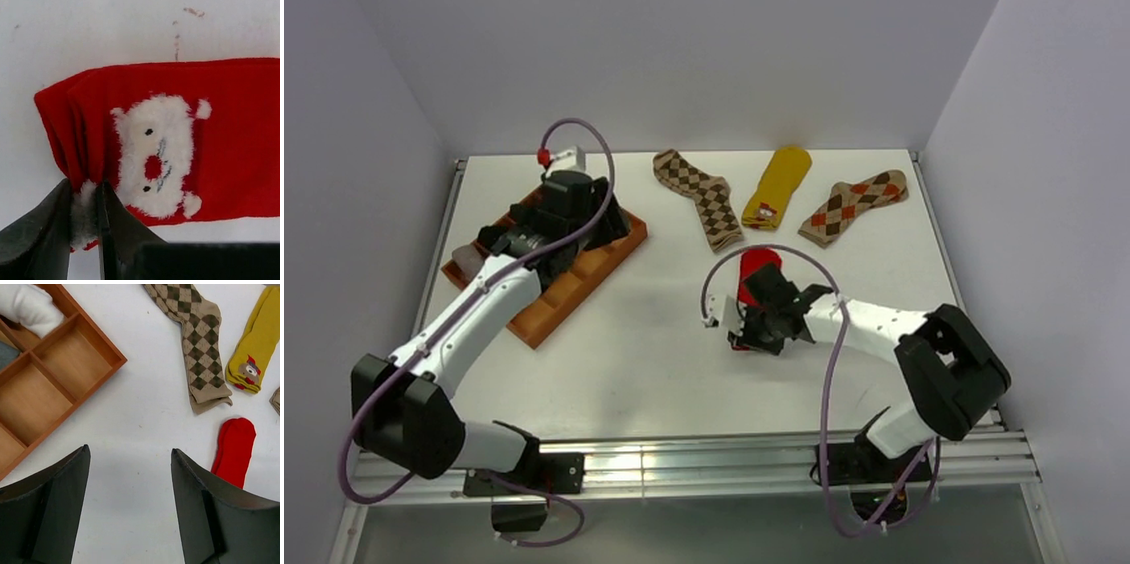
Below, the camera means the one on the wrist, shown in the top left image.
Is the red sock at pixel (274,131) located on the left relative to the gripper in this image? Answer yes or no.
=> no
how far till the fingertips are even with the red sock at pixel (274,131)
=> About 1.3 centimeters, forward only.
